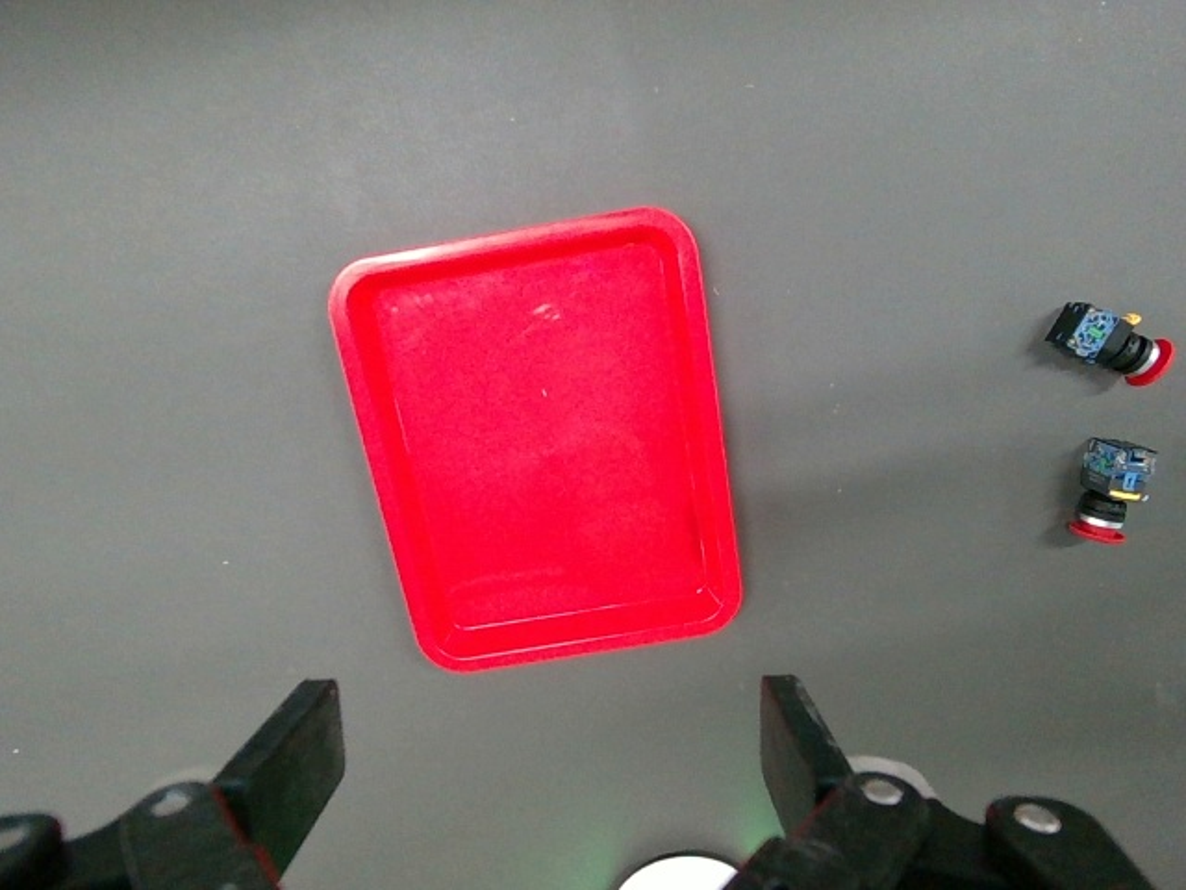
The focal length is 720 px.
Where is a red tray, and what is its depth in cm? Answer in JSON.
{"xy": [529, 366], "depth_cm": 54.6}
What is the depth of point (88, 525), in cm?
57.6
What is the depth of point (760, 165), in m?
0.512
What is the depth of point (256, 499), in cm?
57.2
